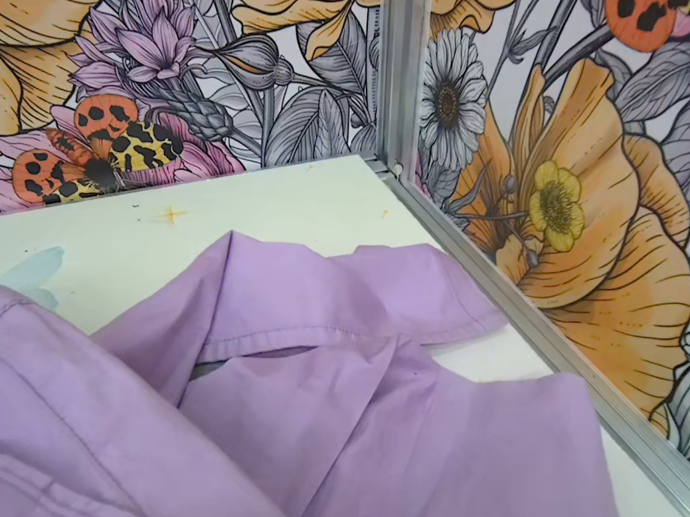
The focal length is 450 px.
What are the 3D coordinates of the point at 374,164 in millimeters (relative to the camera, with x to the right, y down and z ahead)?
(37, -98, 536)

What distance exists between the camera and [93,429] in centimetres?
14.3

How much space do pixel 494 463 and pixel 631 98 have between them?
8.76 inches

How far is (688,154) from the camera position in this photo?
0.249m

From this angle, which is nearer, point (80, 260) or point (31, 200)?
point (80, 260)

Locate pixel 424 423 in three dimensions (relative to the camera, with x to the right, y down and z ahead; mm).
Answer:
(45, 87, 239)

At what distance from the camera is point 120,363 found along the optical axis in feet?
0.543

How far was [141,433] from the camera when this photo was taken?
0.143 m

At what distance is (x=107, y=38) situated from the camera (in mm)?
419

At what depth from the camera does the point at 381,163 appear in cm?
53.7

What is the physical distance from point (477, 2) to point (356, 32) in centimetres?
14.0

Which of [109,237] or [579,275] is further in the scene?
[109,237]

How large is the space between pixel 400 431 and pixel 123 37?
0.393 meters

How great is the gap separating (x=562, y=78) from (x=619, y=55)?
0.047 m

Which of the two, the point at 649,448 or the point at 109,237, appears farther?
the point at 109,237

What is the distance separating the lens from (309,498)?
0.649 ft

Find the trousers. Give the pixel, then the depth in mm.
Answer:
(18, 417), 147 mm

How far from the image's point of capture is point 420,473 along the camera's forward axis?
0.709 feet
